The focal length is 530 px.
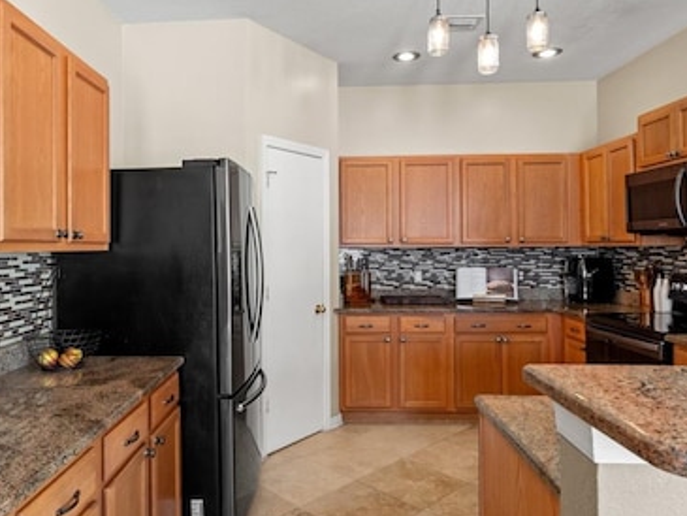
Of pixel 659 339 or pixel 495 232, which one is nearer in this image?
pixel 659 339

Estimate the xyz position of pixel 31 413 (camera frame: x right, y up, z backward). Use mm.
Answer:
(-896, -443, -1428)

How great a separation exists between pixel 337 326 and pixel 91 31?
8.17 ft

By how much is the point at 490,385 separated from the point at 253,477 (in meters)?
2.07

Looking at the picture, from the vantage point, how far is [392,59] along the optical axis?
3.77m

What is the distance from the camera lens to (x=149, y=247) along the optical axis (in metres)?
2.17

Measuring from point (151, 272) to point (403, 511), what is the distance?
173cm

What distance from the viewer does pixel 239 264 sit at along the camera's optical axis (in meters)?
2.31

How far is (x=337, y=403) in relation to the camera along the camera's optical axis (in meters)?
3.93

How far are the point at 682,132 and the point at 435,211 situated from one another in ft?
5.48

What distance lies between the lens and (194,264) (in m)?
2.15

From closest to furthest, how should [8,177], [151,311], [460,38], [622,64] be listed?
[8,177] → [151,311] → [460,38] → [622,64]

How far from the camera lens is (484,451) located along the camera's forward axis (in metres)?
1.54

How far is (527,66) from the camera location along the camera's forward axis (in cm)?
409

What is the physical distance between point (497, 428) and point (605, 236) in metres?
2.97

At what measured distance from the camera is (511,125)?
14.7 feet

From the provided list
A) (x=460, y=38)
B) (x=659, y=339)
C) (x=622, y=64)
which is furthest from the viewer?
(x=622, y=64)

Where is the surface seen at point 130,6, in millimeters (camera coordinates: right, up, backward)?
(-1187, 1398, -2780)

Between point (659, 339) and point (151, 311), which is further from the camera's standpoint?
point (659, 339)

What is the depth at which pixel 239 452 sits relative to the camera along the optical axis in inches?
92.3

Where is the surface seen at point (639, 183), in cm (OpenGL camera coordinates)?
(179, 46, -341)

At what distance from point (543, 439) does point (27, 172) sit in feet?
5.17
